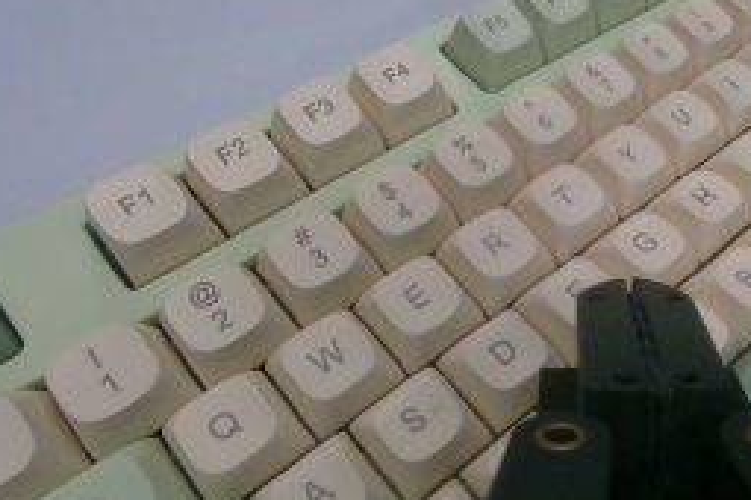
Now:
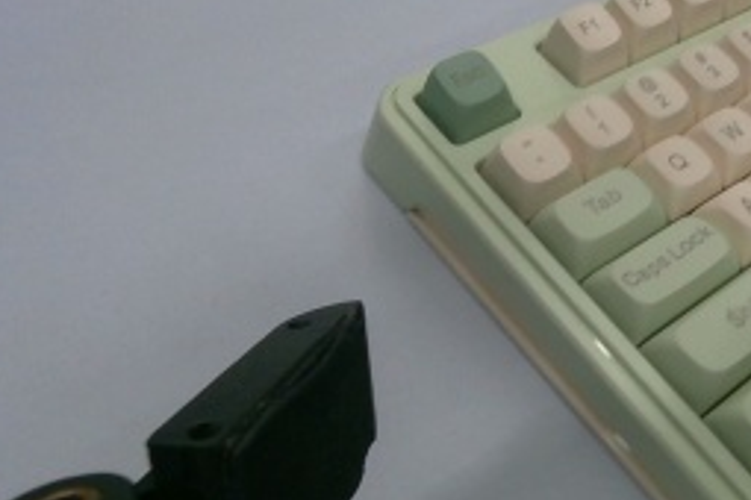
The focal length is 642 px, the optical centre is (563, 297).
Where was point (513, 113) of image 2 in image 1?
[5, 349]
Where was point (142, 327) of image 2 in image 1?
out of view
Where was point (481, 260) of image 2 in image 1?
out of view
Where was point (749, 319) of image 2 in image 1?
out of view
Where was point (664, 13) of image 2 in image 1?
[267, 164]
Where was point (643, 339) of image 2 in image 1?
out of view
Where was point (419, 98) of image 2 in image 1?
out of view
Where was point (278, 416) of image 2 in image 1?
on the gripper
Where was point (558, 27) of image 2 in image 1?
[90, 207]
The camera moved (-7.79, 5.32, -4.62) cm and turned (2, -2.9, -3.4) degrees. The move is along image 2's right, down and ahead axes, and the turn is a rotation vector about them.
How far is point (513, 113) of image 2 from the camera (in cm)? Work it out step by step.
In image 1: (5, 349)
Lens distortion: small
Corrected for the turn = (5, 349) rotated by (-2, 2.9, 3.4) degrees = (56, 338)
Disparity in x = 56 - 513 = -457 px
Pixels from centre = 56 - 563 = -507 px
Depth = (focal length × move right - pixels from centre × move ahead) / disparity = (642 × (-7.79) - (-507) × (-4.62)) / (-457) = (-5001.18 - 2342.34) / (-457) = -7343.52 / (-457) = 16.1 cm
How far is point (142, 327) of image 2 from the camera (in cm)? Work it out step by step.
In image 1: out of view, so can't triangulate
Estimated depth ≈ 15.2 cm
